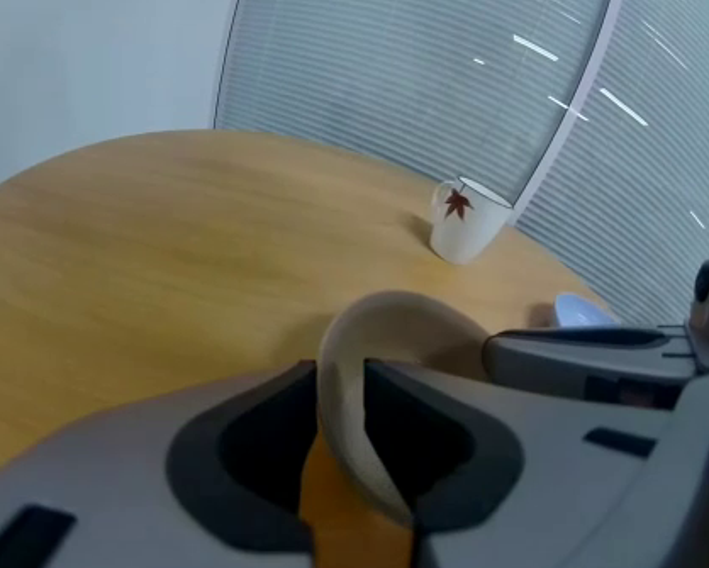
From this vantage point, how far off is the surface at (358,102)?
Somewhere near 58.4 centimeters.
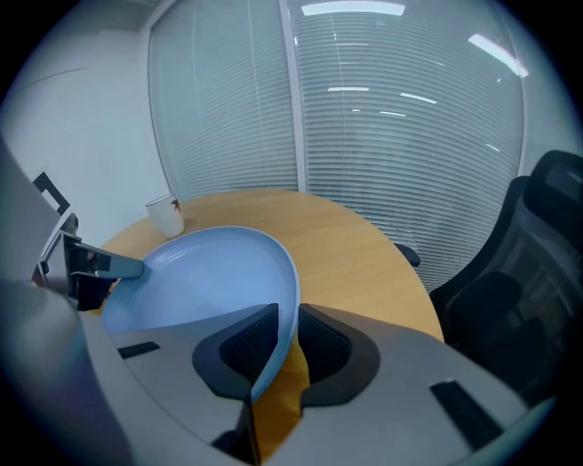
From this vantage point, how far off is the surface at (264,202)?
Somewhere near 40.9 centimeters.
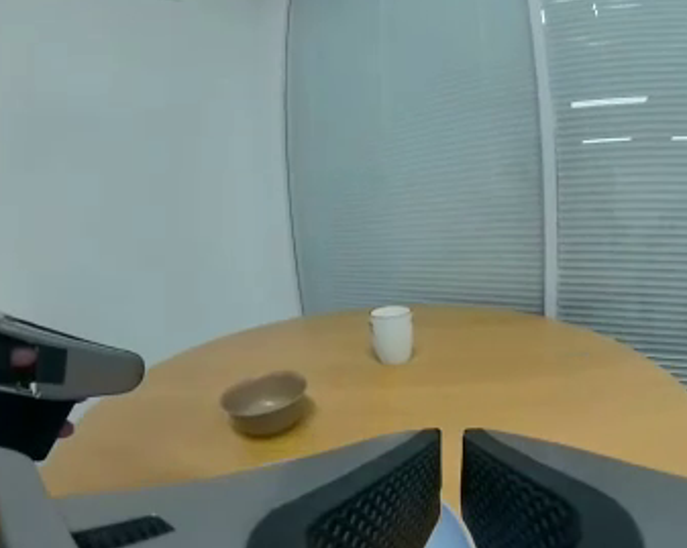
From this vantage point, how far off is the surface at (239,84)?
Somewhere near 110.6 centimeters.
